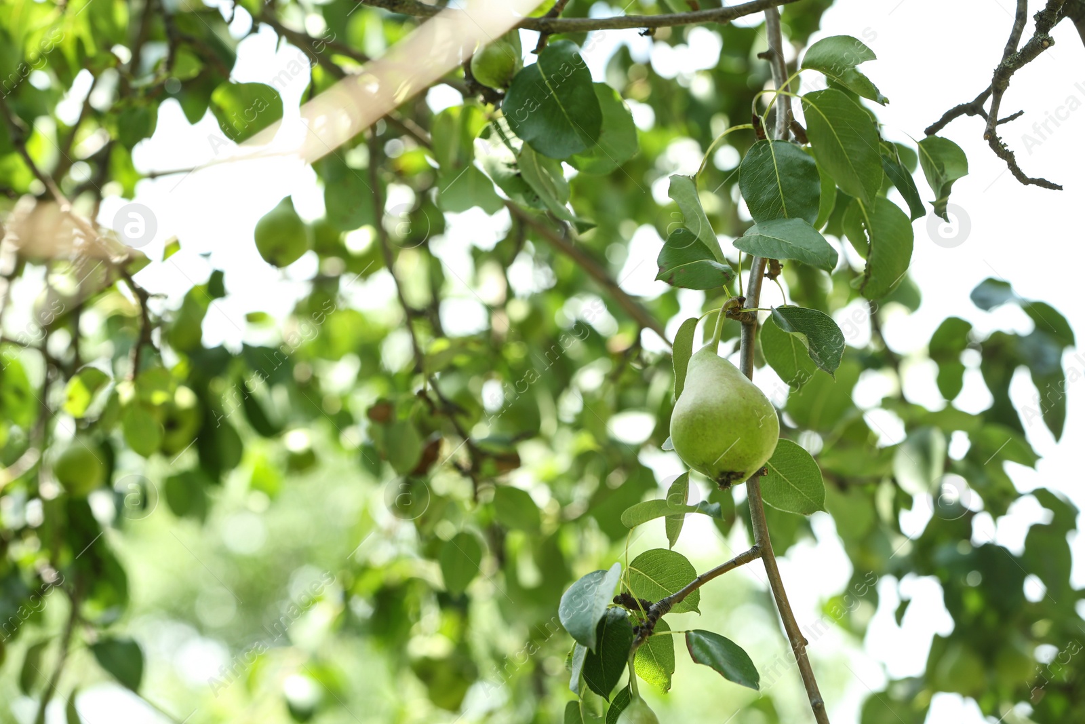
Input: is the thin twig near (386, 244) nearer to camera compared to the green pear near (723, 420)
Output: No
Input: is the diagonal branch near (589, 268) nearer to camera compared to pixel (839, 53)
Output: No
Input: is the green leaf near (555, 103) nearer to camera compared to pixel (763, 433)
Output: No
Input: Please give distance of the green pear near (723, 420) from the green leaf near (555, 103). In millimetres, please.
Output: 259 millimetres
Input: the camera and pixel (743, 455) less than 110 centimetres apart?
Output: Yes
